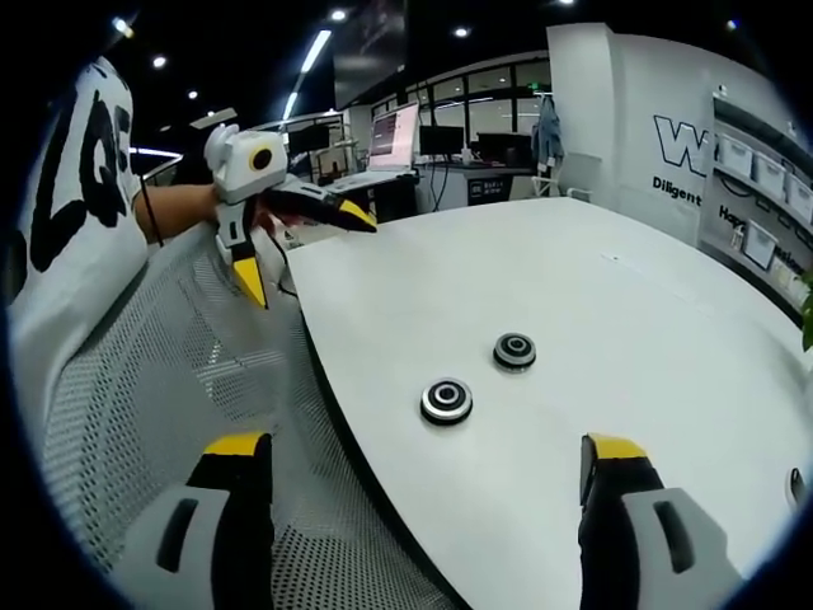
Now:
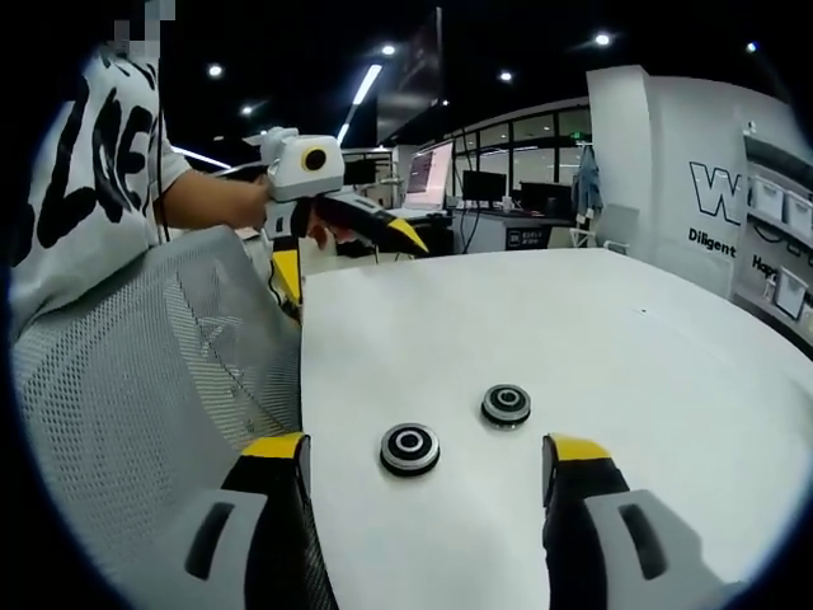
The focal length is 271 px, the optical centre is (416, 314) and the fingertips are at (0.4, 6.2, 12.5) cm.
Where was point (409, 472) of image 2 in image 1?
[449, 421]
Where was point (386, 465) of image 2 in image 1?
[428, 417]
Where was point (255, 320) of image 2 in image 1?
[252, 309]
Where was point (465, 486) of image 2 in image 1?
[498, 433]
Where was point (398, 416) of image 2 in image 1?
[424, 371]
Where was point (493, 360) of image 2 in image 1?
[492, 310]
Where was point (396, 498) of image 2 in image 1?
[443, 448]
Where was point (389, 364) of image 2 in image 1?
[399, 325]
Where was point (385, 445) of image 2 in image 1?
[425, 399]
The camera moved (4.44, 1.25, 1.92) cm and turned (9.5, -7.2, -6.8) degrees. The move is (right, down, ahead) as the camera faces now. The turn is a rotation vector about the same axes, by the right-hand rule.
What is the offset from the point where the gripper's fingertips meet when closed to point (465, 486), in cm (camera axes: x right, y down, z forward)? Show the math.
In image 1: (498, 433)
Lens distortion: large, but it mostly cancels out here
Corrected for the turn = (498, 433) rotated by (-9.5, 7.2, 6.8) degrees = (527, 512)
Shift in x = 527 - 465 = 62 px
Pixels from centre = 527 - 416 = 111 px
Depth = (focal length · move right - pixels from centre · move ahead) / shift = (271 · 4.44 - 111 · 1.92) / 62 = (1203.24 - 213.12) / 62 = 990.12 / 62 = 16.0 cm
Right of the camera ≈ 3.4 cm
Down from the camera ≈ 12.1 cm
Offset = (right, down, depth) - fingertips = (3.4, 12.1, 16.0) - (0.4, 6.2, 12.5) = (3.0, 5.9, 3.5) cm
Would the fingertips close on that exact spot? no
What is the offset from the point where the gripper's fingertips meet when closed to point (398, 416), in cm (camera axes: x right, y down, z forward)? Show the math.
In image 1: (424, 371)
Lens distortion: small
Corrected for the turn = (424, 371) rotated by (-9.5, 7.2, 6.8) degrees = (450, 424)
Shift in x = 450 - 398 = 52 px
Pixels from centre = 450 - 416 = 34 px
Depth = (focal length · move right - pixels from centre · move ahead) / shift = (271 · 4.44 - 34 · 1.92) / 52 = (1203.24 - 65.28) / 52 = 1137.96 / 52 = 21.9 cm
Right of the camera ≈ -1.6 cm
Down from the camera ≈ 8.7 cm
Offset = (right, down, depth) - fingertips = (-1.6, 8.7, 21.9) - (0.4, 6.2, 12.5) = (-2.0, 2.5, 9.4) cm
Would the fingertips close on that exact spot? no
